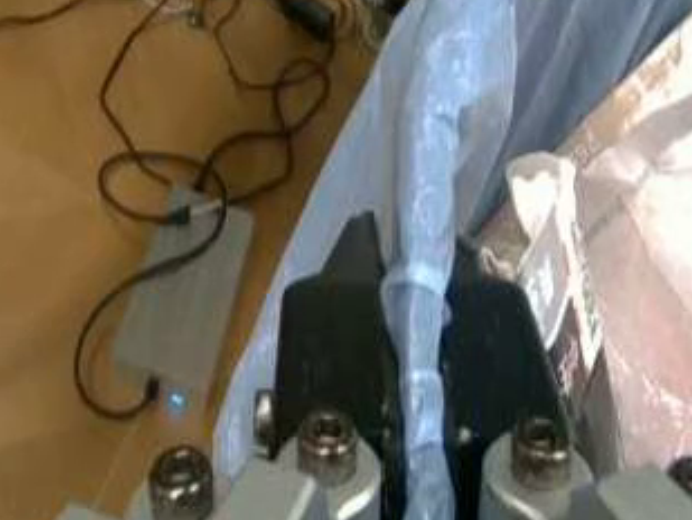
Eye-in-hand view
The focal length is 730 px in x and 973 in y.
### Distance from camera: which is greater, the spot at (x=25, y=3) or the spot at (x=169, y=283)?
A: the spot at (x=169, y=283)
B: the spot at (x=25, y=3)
B

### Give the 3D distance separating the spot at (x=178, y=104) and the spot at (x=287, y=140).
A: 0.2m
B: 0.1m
A

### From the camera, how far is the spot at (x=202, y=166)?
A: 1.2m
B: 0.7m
A

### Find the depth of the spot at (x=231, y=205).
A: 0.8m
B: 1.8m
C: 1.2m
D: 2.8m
C

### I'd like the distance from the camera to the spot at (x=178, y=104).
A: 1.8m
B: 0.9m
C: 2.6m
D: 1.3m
D

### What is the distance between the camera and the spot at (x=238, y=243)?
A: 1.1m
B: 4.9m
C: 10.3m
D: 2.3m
A

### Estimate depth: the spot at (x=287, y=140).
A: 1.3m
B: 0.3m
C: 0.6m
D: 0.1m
A

